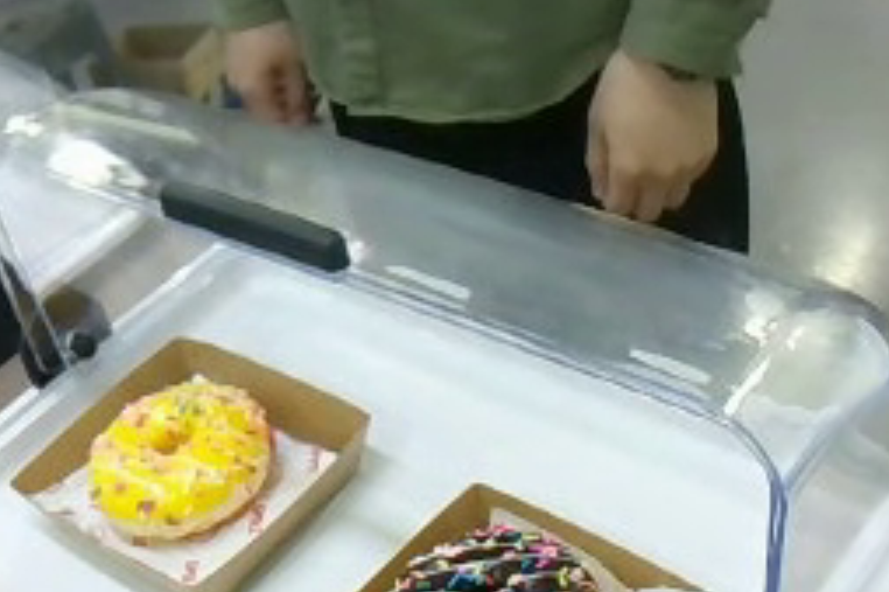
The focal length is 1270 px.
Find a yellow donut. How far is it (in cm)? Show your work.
Position in the image: (180, 460)
Edges: (92, 495), (266, 430)
Apparent size = sqrt((266 - 92)**2 + (495 - 430)**2) = 186 px
Real size ~ 9.3 cm
Depth = focal length * real size / apparent size = 1270 * 9.3 / 186 = 63.5 cm
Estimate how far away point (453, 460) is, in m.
0.623
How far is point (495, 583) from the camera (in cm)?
51.5
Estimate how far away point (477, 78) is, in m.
0.818
